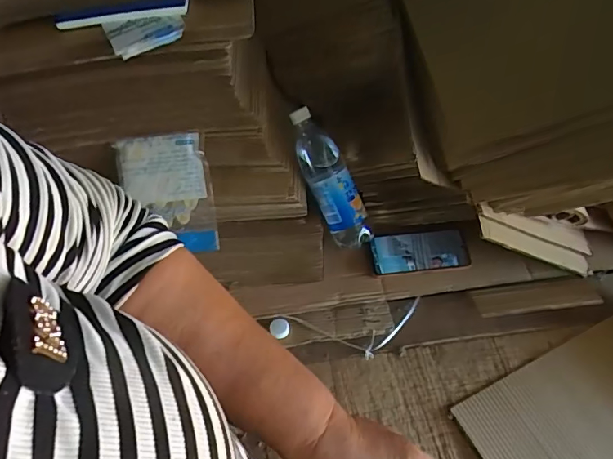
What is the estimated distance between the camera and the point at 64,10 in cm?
56.9

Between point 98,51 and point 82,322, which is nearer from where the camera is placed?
point 82,322

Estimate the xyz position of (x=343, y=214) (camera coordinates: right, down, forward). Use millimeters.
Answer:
(58, -23, 708)

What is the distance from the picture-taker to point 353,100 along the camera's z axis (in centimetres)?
74.5

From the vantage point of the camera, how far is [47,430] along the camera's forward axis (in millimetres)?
144

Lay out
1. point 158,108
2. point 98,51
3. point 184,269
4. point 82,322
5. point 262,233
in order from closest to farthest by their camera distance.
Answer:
1. point 82,322
2. point 184,269
3. point 98,51
4. point 158,108
5. point 262,233

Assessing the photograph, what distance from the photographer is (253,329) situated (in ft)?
1.071

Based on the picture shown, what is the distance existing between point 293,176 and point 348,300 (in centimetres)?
21.4

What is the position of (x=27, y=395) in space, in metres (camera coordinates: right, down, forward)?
(-0.088, 0.053, 0.144)

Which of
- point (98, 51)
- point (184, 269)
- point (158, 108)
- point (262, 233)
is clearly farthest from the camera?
point (262, 233)

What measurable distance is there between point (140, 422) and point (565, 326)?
77.0cm

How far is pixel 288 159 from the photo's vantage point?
691 mm

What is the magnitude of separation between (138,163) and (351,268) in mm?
369

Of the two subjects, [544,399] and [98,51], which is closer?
[98,51]

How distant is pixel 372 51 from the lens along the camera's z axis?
72.4 cm

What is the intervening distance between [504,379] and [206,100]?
608 mm

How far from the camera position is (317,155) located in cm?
72.5

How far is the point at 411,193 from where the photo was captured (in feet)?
2.479

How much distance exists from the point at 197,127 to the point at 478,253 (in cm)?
48.5

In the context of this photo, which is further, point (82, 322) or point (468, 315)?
point (468, 315)

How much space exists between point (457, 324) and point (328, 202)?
0.296m

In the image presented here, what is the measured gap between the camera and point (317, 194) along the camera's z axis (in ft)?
2.306

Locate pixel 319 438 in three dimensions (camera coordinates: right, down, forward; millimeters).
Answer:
(8, 135, 294)
